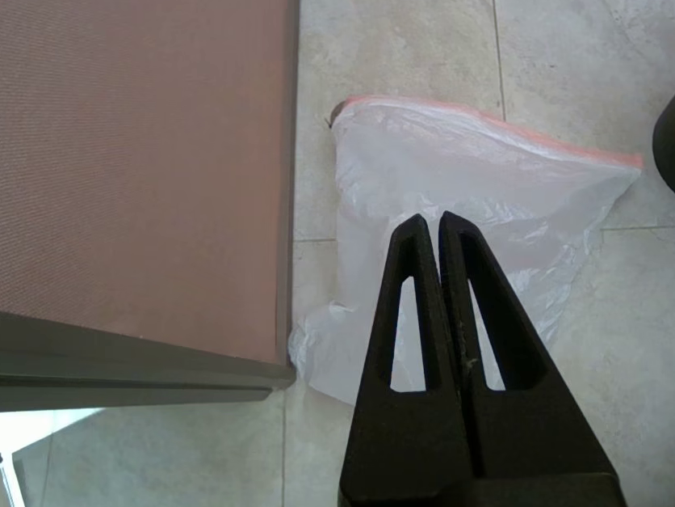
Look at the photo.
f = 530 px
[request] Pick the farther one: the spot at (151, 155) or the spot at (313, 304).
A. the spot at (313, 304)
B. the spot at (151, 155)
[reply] A.
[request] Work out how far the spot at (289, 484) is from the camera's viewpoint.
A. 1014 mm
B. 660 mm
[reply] B.
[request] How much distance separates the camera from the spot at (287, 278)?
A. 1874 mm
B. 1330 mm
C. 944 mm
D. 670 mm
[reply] D.
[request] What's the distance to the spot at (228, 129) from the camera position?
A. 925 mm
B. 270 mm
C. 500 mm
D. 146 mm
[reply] C.
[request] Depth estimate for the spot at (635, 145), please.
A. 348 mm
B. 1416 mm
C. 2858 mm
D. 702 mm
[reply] D.
